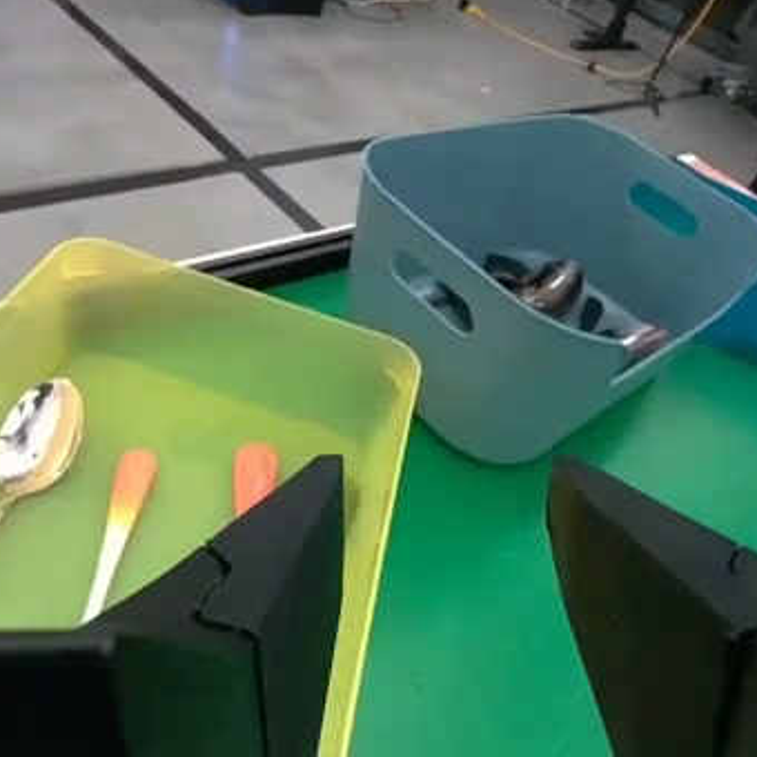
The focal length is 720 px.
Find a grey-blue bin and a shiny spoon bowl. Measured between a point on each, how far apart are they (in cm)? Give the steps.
Grey-blue bin: pixel (544, 185), depth ≈ 54.4 cm
Shiny spoon bowl: pixel (41, 433), depth ≈ 31.9 cm
Offset in the image plane ≈ 32.0 cm
Depth offset = 54.4 − 31.9 = 22.5 cm
Straight-line distance = √(offset in the image plane² + depth offset²) = √(32.0² + 22.5²) = 39.1 cm
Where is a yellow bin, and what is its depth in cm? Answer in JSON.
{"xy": [208, 368], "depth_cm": 38.6}
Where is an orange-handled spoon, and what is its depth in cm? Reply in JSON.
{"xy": [134, 479], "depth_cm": 33.2}
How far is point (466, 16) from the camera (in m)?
3.880
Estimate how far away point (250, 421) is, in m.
0.385
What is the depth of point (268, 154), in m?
2.241
